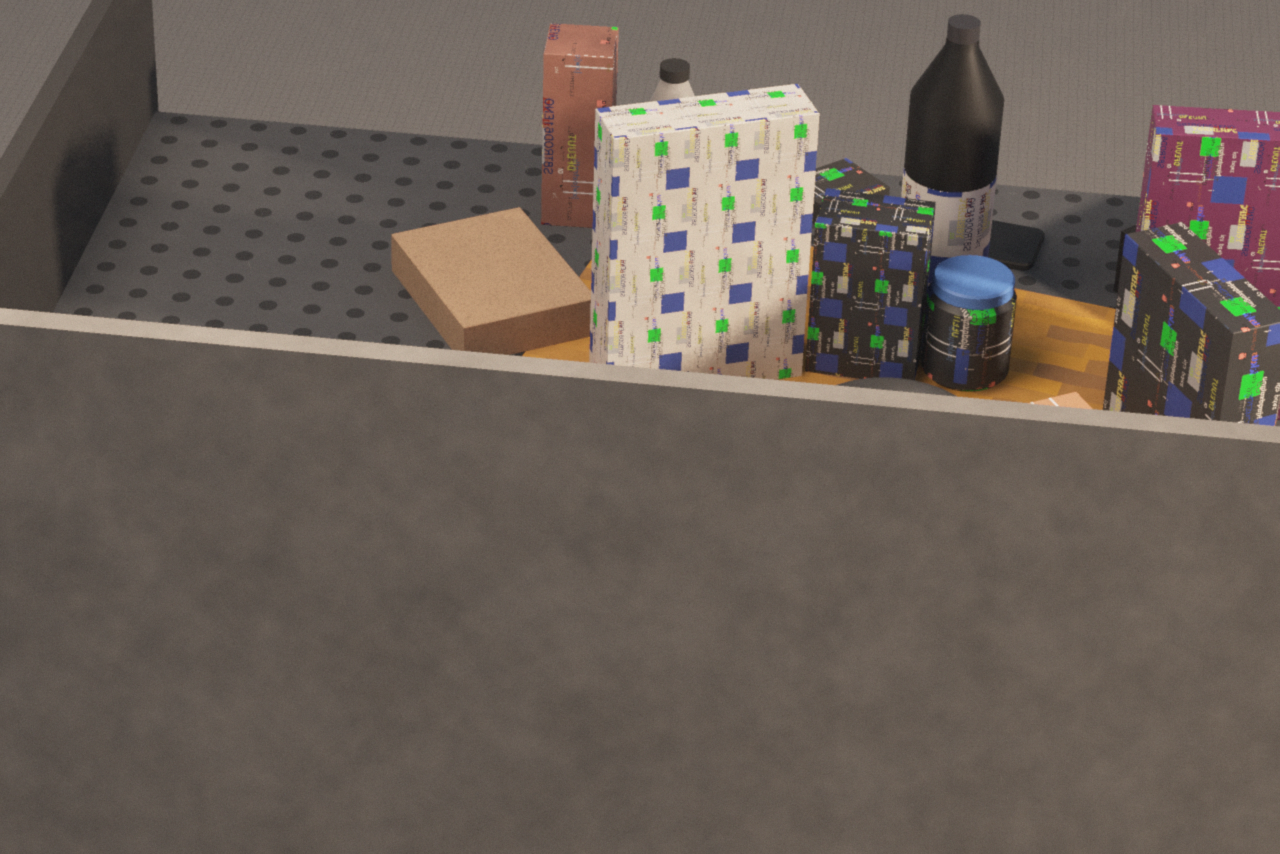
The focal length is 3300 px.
[INFO] the box at (492, 284) camera depth: 10.3 feet
[INFO] distance camera to the surface at (975, 228): 10.2 feet
[INFO] the surface at (619, 784) depth value: 8.1 feet
[INFO] the surface at (873, 167) behind the surface at (953, 175) (depth): 5.3 feet
[INFO] straight-line distance the bottle at (955, 143) to the surface at (975, 228): 0.3 feet
[INFO] est. distance the box at (492, 284) to the surface at (671, 125): 1.0 feet
[INFO] the bottle at (955, 143) camera range: 10.0 feet
[INFO] the surface at (353, 538) distance from viewpoint: 7.8 feet
